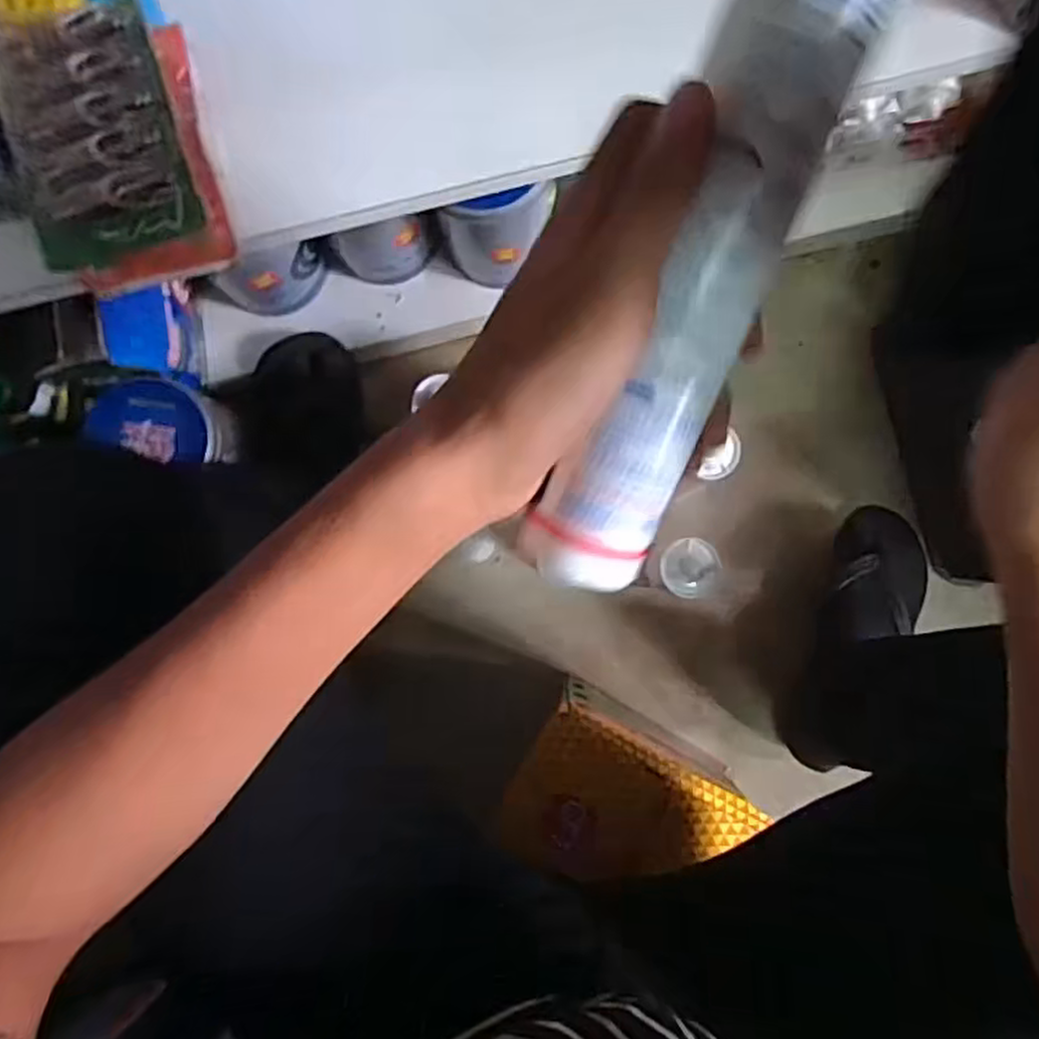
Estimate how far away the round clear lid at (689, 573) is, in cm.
58.0
